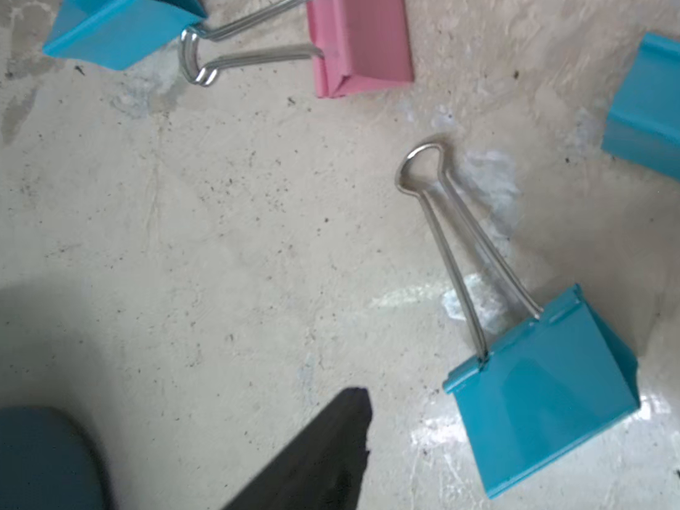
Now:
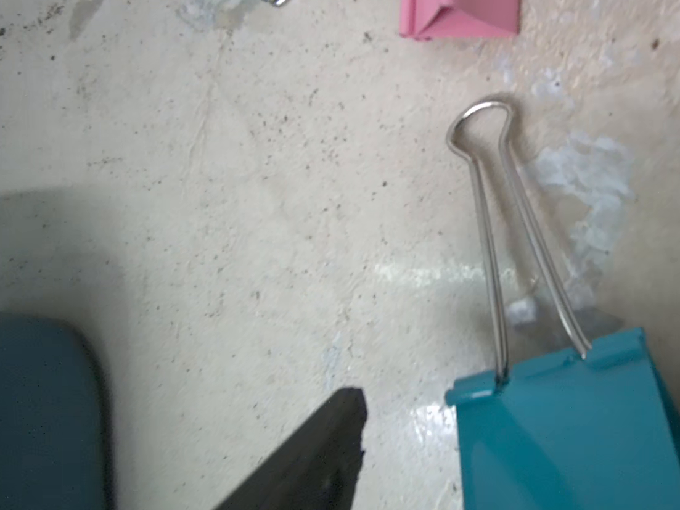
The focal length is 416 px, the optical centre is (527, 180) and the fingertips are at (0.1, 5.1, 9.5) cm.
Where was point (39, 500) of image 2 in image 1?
out of view
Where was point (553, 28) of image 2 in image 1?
[439, 72]
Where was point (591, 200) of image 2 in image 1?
[490, 201]
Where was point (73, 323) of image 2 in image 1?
[54, 405]
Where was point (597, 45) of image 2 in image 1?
[474, 82]
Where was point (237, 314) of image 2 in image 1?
[215, 358]
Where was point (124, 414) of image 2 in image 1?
[122, 475]
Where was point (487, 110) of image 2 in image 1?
[424, 152]
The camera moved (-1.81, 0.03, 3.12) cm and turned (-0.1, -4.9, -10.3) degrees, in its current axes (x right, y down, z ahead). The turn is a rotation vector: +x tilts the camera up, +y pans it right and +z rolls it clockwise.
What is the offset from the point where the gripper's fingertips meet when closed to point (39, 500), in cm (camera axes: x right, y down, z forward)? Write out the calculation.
Same point in image 1: out of view, so can't triangulate
Depth ≈ 15.0 cm
Right of the camera ≈ -17.7 cm
Down from the camera ≈ 10.8 cm
From the fingertips = (right, down, depth) - fingertips = (-17.7, 10.8, 15.0) - (0.1, 5.1, 9.5) = (-17.8, 5.7, 5.5) cm
Would closing now pinch that exact spot? no
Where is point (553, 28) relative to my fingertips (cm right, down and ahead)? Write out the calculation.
Same point in image 1: (439, 72)
Lens distortion: small
Without the rotation = (439, 72) rotated by (0.1, 4.9, 10.3) degrees = (496, 62)
Shift in x = 496 - 553 = -57 px
Pixels from centre = 496 - 527 = -31 px
Depth = (focal length · move right - pixels from centre · move ahead) / shift = (416 · (-1.81) - (-31) · 3.12) / (-57) = (-752.96 - (-96.72)) / (-57) = -656.24 / (-57) = 11.5 cm
Right of the camera ≈ 0.7 cm
Down from the camera ≈ -3.9 cm
From the fingertips = (right, down, depth) - fingertips = (0.7, -3.9, 11.5) - (0.1, 5.1, 9.5) = (0.6, -9.0, 2.0) cm
Would closing now pinch that exact spot? no
